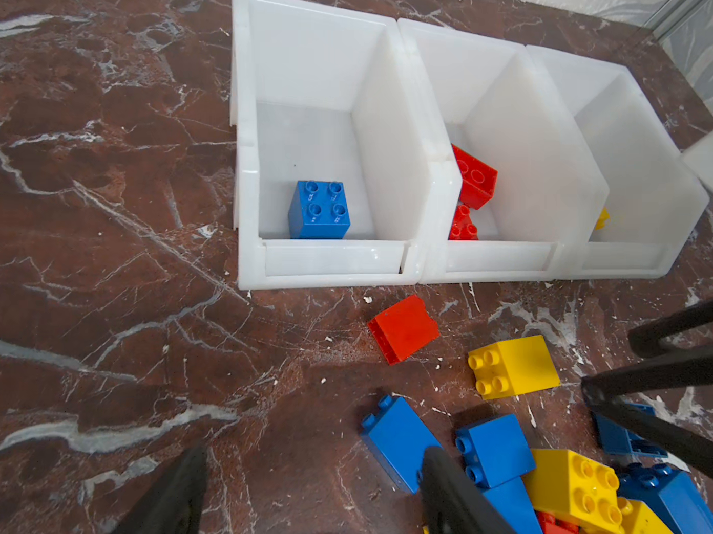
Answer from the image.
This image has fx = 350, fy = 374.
Would shifting the yellow lego located at (514, 368) a little to the left in the picture bring it closer to the red lego located at (404, 328) there?
=> yes
Trimming the image upward from its lower edge, which of the yellow lego located at (514, 368) or the blue brick located at (319, 208) is the first to be trimmed off?
=> the yellow lego
If something is placed just left of the yellow lego located at (514, 368) in the picture, is it on the side of the yellow lego located at (514, 368) that faces the blue brick located at (319, 208)?
=> yes
